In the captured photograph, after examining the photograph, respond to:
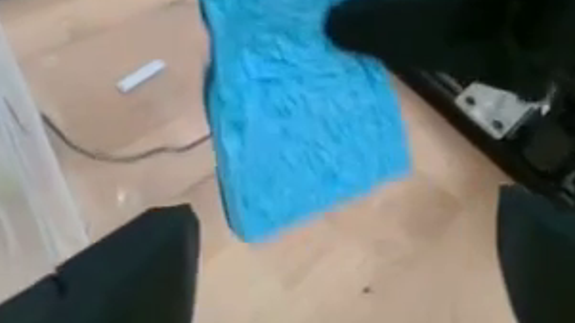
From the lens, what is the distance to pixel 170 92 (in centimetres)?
45.1

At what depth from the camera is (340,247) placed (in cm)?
42.5

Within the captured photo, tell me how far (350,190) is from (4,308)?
13.6cm

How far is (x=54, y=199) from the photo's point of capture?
21.1cm

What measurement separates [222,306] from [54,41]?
8.96 inches

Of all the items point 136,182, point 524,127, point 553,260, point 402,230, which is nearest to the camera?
point 553,260

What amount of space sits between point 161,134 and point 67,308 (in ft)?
1.204

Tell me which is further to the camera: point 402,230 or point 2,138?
point 402,230

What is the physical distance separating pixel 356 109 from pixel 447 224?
0.302m

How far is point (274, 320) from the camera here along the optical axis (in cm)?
37.9

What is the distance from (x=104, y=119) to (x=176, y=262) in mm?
347

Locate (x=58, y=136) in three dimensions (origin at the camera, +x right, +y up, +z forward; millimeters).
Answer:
(-149, 16, 400)

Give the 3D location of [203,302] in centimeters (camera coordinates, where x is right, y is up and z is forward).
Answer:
(-4.9, -8.2, 37.0)

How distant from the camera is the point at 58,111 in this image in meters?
0.410

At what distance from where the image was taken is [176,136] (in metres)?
0.432

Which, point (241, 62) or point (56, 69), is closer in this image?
point (241, 62)

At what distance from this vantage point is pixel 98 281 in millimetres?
74

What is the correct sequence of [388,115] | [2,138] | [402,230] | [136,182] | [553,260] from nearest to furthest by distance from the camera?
[553,260] → [388,115] → [2,138] → [136,182] → [402,230]

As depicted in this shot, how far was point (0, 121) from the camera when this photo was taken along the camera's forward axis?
0.224 meters

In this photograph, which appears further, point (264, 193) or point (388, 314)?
point (388, 314)

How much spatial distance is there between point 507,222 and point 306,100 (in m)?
0.089

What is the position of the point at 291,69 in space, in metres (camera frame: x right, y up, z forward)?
(0.001, 0.027, 0.177)

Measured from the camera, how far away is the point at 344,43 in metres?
0.181
